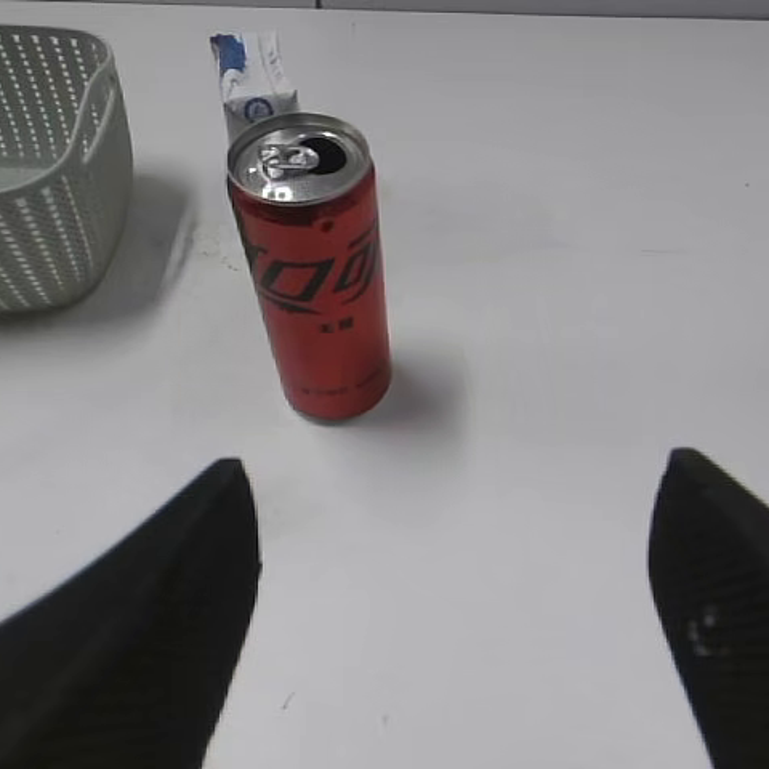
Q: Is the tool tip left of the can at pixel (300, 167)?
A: No
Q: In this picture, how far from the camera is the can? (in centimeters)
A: 28.6 cm
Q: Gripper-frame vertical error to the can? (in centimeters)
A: Up by 1.7 cm
